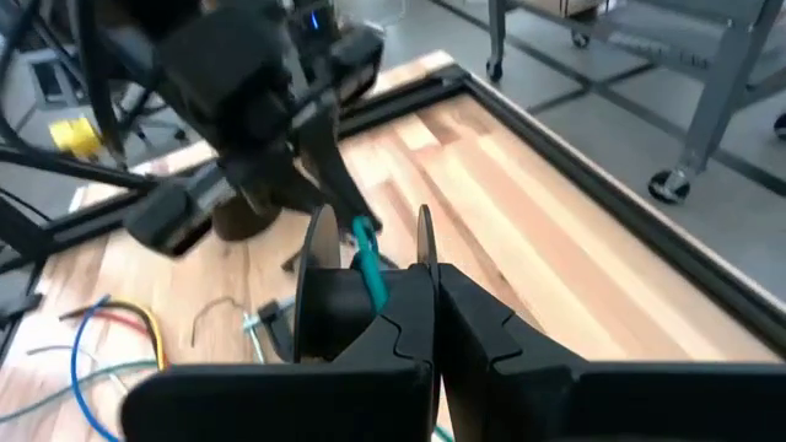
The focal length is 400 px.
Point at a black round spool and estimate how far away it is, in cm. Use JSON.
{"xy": [334, 308], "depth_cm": 10.8}
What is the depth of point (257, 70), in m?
0.191
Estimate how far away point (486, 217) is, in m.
0.473
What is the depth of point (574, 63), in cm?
221.4
